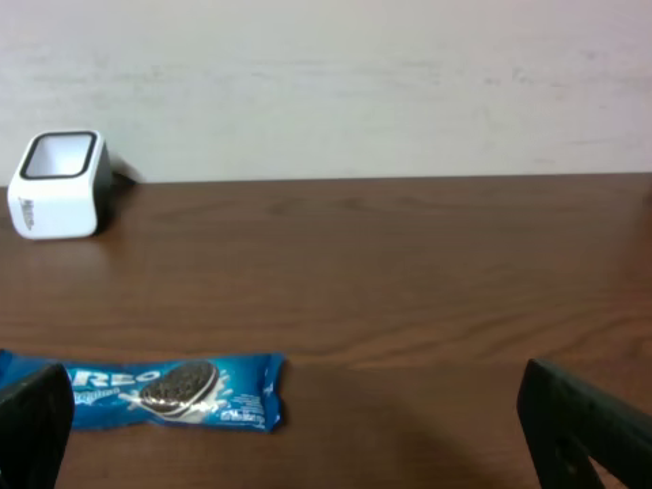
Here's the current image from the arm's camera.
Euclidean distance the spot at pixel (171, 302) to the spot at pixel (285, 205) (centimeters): 22.2
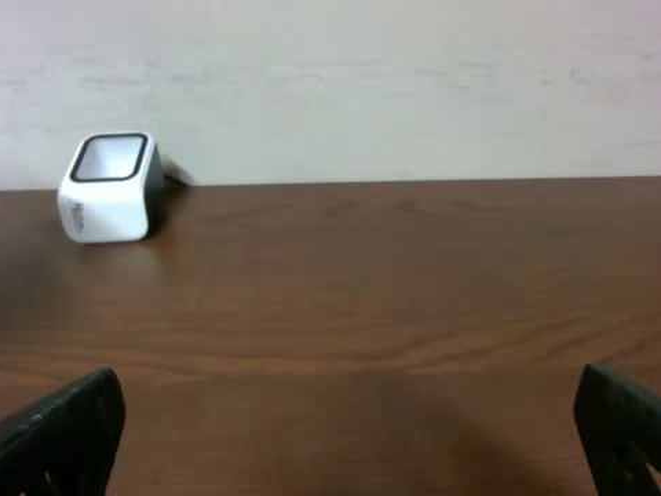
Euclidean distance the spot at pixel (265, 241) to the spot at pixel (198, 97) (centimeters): 20.6
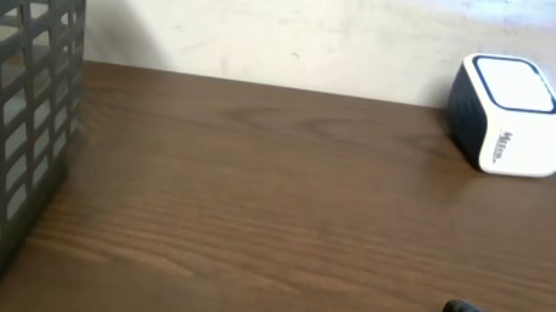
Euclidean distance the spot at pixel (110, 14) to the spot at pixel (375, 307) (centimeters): 45.7
